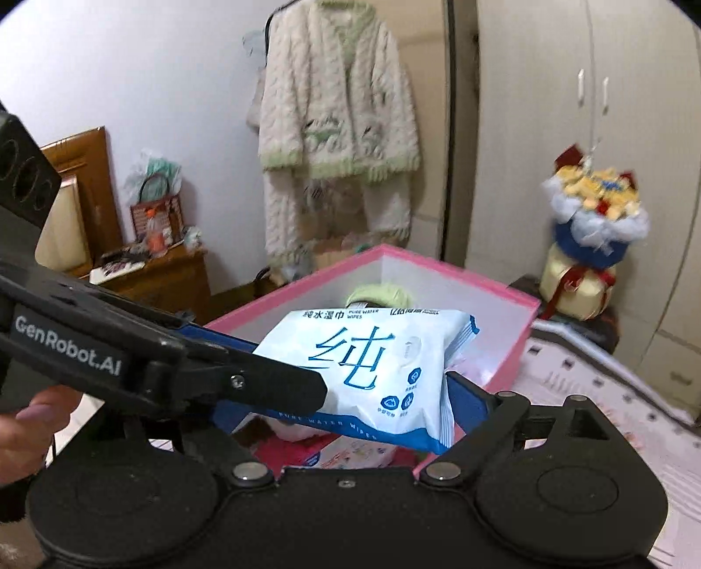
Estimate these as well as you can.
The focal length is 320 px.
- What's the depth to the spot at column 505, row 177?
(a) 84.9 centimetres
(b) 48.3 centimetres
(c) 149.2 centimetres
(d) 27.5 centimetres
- a
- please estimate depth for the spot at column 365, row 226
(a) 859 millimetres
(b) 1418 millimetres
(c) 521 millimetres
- b
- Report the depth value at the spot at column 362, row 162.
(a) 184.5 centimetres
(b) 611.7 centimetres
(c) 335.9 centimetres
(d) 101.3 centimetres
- d
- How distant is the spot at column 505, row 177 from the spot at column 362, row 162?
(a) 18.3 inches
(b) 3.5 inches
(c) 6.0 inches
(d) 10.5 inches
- a
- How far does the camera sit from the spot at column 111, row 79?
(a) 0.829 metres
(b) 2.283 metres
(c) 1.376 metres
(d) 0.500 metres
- a
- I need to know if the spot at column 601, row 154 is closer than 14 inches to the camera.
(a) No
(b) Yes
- a
